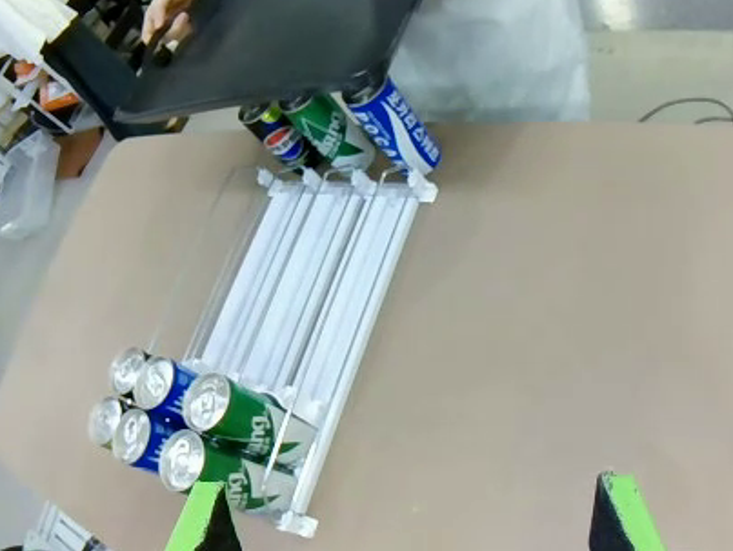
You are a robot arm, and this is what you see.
<question>does the camera sit more than 100 centimetres from the point at 8,499
(1) Yes (2) No</question>
<answer>1</answer>
<question>Based on this photo, what's the distance between the point at 672,99 and the point at 662,204?
(1) 586 centimetres (2) 277 centimetres (3) 1242 centimetres (4) 131 centimetres</question>
<answer>4</answer>
<question>From the camera's point of view, which is nearer: the point at 528,48 or the point at 662,204?
(1) the point at 528,48 (2) the point at 662,204</question>
<answer>2</answer>
<question>From the viewpoint of this shot, is the point at 586,228 under 30 centimetres away?
(1) No (2) Yes</question>
<answer>1</answer>
<question>Give me the range from the camera to the point at 502,191.
(1) 66 centimetres (2) 129 centimetres</question>
<answer>1</answer>
<question>Of the point at 497,60 and the point at 672,99, which has the smaller depth?
(1) the point at 497,60 (2) the point at 672,99</question>
<answer>1</answer>
<question>distance the point at 586,228 and the point at 502,191
(1) 3 centimetres (2) 10 centimetres (3) 6 centimetres</question>
<answer>2</answer>
<question>need distance the point at 528,48 to the point at 497,60
(1) 3 centimetres (2) 4 centimetres</question>
<answer>2</answer>
